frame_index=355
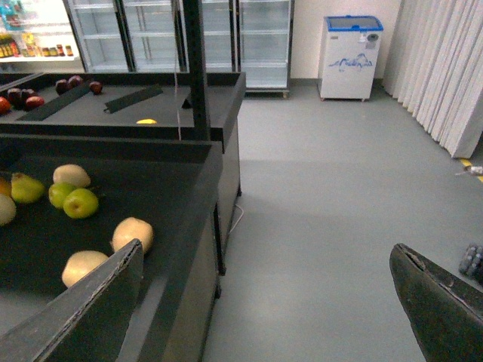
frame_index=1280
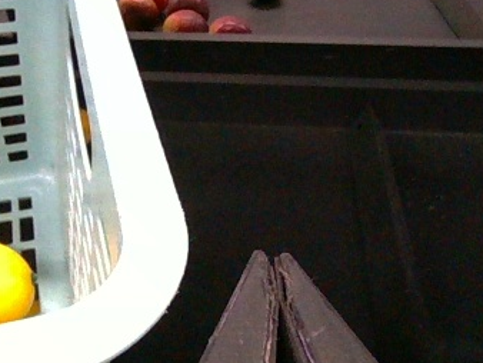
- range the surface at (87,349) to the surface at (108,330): 0.6 cm.
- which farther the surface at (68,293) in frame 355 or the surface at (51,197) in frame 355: The surface at (51,197) in frame 355.
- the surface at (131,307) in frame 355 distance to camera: 9.0 cm.
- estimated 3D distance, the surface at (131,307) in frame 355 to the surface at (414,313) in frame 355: 8.4 cm.
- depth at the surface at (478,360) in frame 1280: 53.0 cm.
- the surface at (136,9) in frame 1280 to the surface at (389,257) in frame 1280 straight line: 66.2 cm.
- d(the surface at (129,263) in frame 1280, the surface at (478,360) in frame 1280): 47.7 cm.
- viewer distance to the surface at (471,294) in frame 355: 7.3 cm.
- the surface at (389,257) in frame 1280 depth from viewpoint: 58.1 cm.
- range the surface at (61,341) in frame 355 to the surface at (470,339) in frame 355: 9.0 cm.
